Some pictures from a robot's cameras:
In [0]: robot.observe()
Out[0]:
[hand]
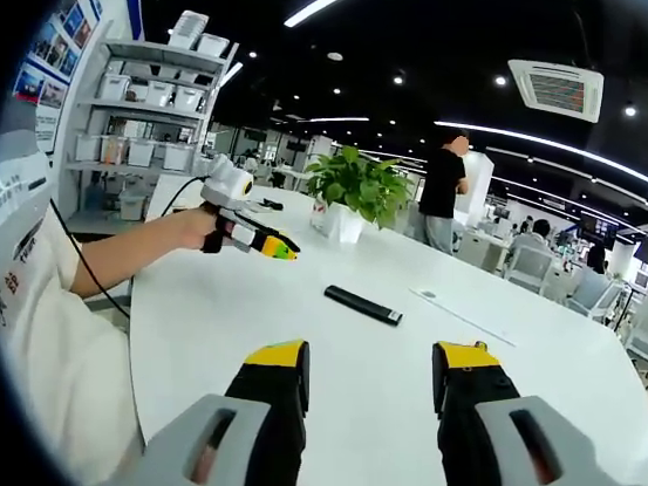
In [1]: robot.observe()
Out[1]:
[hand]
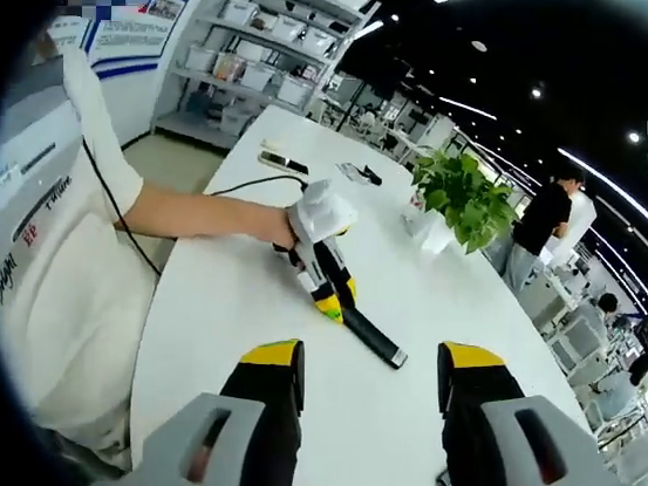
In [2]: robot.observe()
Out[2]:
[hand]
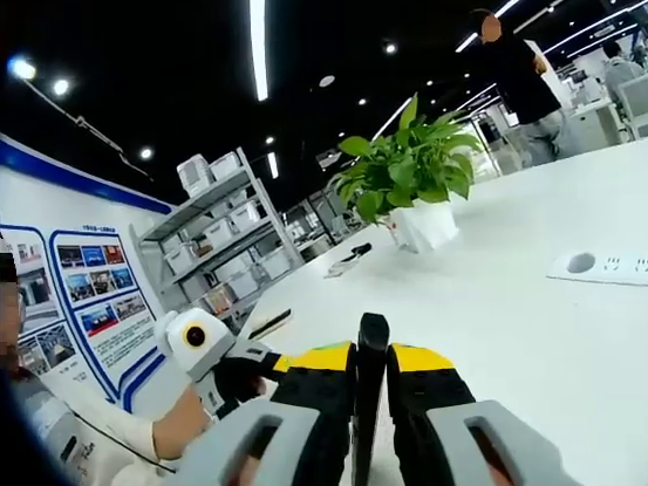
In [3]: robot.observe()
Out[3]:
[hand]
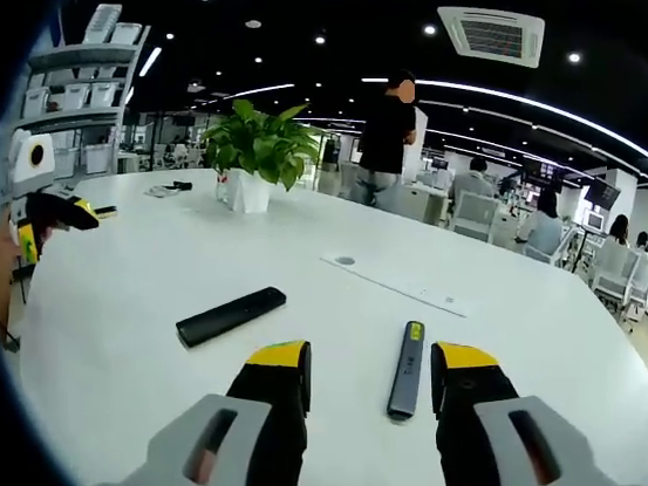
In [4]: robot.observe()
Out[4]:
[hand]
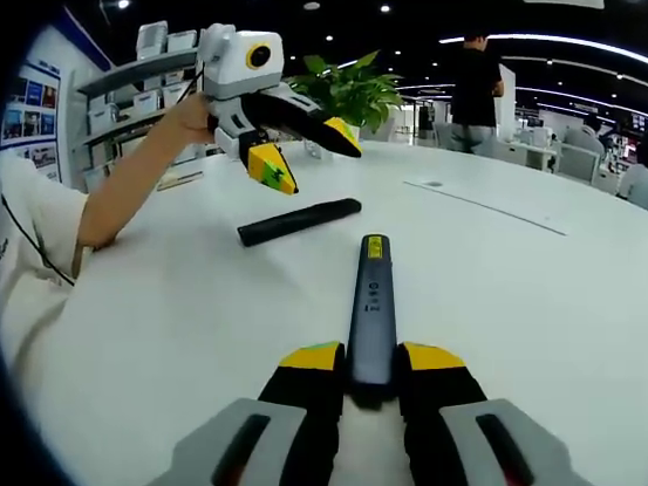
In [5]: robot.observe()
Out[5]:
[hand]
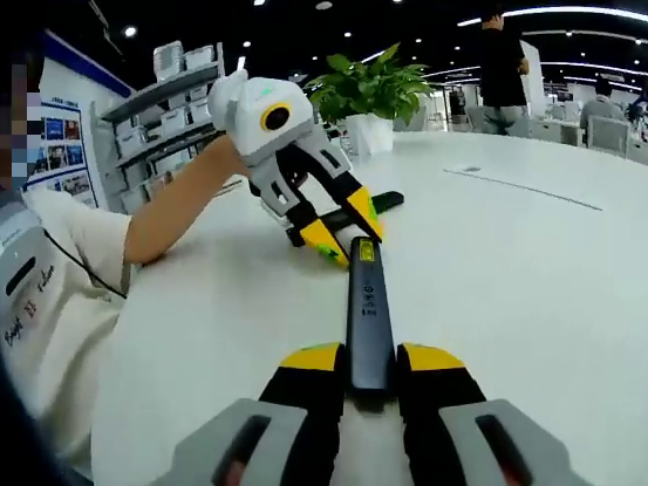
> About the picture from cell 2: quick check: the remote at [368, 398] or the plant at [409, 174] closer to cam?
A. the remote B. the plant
A
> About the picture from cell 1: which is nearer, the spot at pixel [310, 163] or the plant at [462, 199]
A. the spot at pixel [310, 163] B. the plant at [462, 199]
B
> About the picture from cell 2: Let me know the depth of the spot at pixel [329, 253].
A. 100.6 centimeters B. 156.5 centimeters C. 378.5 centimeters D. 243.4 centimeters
B
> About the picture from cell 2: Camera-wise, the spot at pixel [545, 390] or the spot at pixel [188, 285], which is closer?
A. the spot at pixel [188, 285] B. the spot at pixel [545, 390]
B
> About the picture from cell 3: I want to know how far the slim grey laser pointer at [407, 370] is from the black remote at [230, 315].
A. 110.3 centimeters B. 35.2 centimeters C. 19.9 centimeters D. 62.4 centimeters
C
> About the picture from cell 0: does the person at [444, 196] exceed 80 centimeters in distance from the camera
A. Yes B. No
A
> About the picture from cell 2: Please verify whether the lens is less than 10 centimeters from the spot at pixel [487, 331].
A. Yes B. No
B
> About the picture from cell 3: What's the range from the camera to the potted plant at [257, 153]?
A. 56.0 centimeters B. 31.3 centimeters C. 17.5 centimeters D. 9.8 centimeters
A
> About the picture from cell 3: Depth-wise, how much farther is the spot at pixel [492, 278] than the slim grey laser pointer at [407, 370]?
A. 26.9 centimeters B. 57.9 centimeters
A
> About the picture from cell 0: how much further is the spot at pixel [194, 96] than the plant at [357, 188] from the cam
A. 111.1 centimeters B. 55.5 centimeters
A
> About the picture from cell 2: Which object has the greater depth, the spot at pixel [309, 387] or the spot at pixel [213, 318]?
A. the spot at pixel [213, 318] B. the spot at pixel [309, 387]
A
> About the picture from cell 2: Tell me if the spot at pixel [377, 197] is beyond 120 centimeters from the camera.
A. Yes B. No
B
